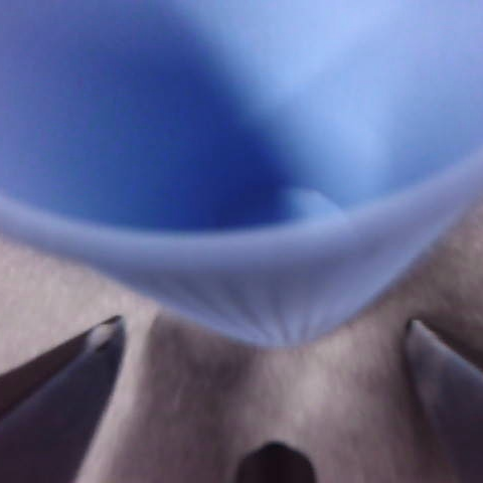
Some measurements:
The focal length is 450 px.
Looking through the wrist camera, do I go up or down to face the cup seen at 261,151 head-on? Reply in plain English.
In the picture, up.
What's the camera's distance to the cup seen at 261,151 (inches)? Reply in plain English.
That's 5.2 inches.
